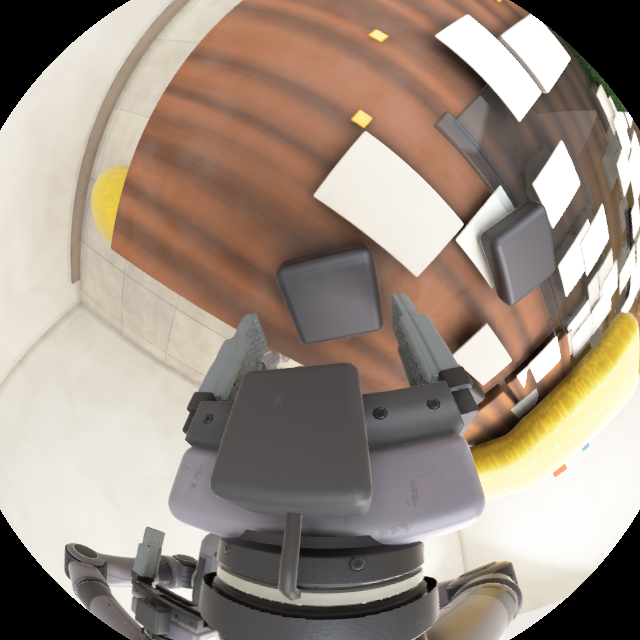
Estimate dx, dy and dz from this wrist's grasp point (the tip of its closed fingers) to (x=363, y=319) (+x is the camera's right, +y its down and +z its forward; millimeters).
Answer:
(31, -1, 18)

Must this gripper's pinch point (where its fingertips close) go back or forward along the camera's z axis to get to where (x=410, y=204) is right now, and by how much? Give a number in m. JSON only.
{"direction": "back", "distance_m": 0.027}

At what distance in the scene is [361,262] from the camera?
0.150 metres

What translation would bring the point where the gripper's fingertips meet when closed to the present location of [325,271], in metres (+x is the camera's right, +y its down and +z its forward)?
(0.000, -0.034, -0.003)

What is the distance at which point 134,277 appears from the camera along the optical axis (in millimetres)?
1009

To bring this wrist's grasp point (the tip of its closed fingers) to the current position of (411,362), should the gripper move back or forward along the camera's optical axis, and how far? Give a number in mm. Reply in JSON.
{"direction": "back", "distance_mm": 44}

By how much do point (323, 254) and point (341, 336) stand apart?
0.070 meters

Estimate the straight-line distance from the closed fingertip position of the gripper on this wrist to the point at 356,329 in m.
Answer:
0.036

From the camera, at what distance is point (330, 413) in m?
0.043

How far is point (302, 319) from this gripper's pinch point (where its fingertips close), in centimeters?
2.6

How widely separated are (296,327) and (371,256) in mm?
82

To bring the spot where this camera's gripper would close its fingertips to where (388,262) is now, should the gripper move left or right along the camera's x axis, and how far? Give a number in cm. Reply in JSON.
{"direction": "right", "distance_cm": 5.3}

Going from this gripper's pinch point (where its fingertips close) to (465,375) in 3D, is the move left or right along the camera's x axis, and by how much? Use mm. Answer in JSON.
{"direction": "right", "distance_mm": 55}

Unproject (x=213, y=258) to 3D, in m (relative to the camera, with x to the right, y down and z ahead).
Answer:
(-0.093, -0.054, 0.176)

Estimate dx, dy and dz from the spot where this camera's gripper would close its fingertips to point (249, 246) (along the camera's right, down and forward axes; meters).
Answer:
(-0.061, -0.060, 0.012)

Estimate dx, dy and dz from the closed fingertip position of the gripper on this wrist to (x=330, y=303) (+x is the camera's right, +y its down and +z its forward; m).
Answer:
(0.004, -0.013, 0.011)

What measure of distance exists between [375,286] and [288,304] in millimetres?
67

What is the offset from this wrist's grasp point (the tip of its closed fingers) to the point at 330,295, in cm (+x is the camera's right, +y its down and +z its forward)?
(0.4, -1.8, 0.7)

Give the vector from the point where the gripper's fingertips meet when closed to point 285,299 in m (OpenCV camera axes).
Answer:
(-0.030, -0.016, 0.012)

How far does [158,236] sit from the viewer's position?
162 mm
